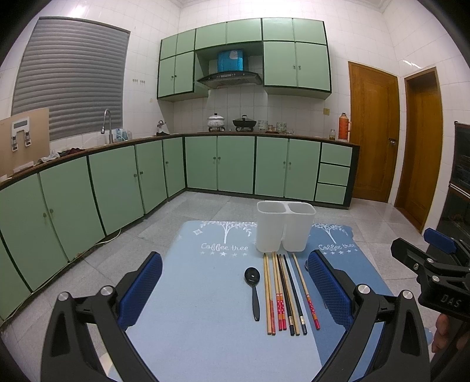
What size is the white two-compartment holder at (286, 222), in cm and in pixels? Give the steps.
True size ≈ 13.2 cm
Opposite edges: (285, 249), (286, 201)
Size in pixels = √((286 - 285)² + (249 - 201)²) = 48 px
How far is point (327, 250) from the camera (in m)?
0.460
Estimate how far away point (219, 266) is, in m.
0.419
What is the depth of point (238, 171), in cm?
212.5
